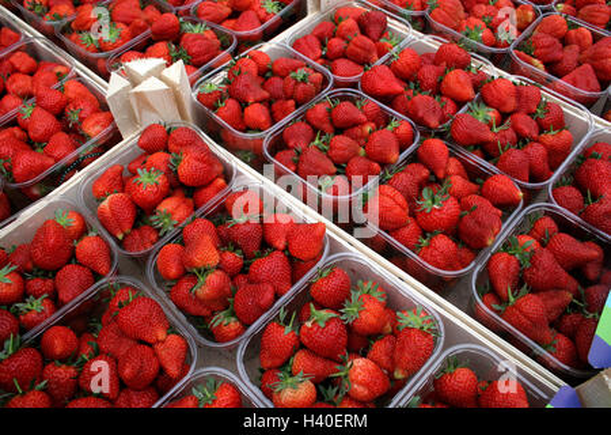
the pile of strawberries located at [344, 347] width (centimetres) = 10.0
the clear plastic punnet located at [303, 297] camera range (centimetres) = 52.5
the strawberry located at [413, 344] depth (centimetres) = 48.2
the clear plastic punnet located at [303, 297] width (centimetres) = 11.8
